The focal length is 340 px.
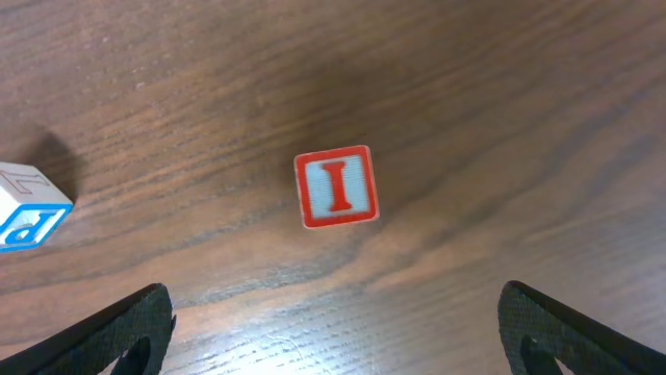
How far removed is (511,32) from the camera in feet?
0.531

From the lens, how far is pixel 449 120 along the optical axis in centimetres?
16.1

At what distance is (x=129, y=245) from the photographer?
0.546 ft

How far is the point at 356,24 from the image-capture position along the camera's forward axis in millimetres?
167

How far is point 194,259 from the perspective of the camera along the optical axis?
16.4 cm

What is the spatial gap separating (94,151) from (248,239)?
0.301 ft

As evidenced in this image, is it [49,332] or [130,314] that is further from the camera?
[49,332]

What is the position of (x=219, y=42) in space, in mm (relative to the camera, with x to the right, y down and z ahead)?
(-56, -73, 170)

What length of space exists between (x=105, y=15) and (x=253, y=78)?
0.287 feet

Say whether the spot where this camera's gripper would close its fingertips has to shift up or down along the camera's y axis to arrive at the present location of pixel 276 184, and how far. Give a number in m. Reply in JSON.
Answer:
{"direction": "up", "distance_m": 0.035}

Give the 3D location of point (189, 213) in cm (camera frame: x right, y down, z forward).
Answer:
(-6.9, 1.3, 16.6)

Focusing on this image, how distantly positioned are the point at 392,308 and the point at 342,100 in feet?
0.334

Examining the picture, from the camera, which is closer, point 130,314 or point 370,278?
point 130,314

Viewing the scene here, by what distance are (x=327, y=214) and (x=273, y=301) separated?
0.196 ft

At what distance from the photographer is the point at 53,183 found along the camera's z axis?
16.8cm

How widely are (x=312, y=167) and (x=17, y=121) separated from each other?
0.164m

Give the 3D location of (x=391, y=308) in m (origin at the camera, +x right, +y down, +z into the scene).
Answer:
(0.029, 0.057, 0.157)

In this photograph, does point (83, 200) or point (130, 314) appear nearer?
point (130, 314)

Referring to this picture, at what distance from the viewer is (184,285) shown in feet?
0.536

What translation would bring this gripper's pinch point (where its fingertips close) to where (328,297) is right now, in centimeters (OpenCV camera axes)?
(-0.1, 1.8, 6.4)

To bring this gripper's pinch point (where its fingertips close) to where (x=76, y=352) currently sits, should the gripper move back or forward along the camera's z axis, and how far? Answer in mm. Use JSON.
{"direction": "back", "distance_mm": 29}

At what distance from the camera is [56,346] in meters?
0.065

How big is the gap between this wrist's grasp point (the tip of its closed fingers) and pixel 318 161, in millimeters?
57

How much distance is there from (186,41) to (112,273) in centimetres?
12.2

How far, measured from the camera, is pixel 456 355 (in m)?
0.154
